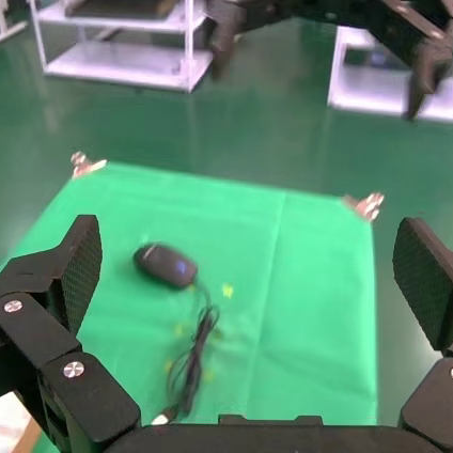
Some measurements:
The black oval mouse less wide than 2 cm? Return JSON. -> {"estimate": false}
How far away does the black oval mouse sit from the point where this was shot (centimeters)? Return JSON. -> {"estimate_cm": 65.3}
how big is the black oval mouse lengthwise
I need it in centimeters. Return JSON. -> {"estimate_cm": 9.3}
